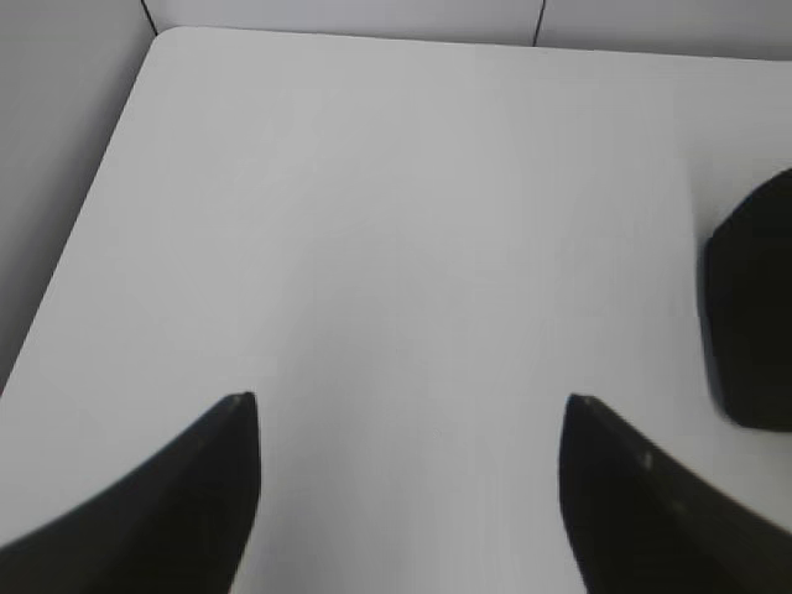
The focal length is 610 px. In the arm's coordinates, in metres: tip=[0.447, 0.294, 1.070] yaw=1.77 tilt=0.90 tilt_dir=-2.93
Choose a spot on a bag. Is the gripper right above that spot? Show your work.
Bag: at (754, 309)
Going straight down, the gripper lands at: (403, 564)
Offset right in the image: about 0.212 m
Offset up in the image: about 0.140 m
Image right, in the arm's axes = (cos(yaw), sin(yaw)) = (cos(1.77), sin(1.77)) = (-0.198, 0.980)
Image up, in the arm's axes = (-sin(yaw), cos(yaw)) = (-0.980, -0.198)
Move = offset right * image right + offset up * image up = 0.212 * (-0.198, 0.980) + 0.140 * (-0.980, -0.198) = (-0.179, 0.180) m
Goal = tip + move = (0.447, 0.294) + (-0.179, 0.180) = (0.268, 0.474) m
Distance to move = sqrt((-0.179)^2 + 0.180^2) = 0.254 m
Lined up (within 0.02 m)? 0.254 >= 0.02, so no
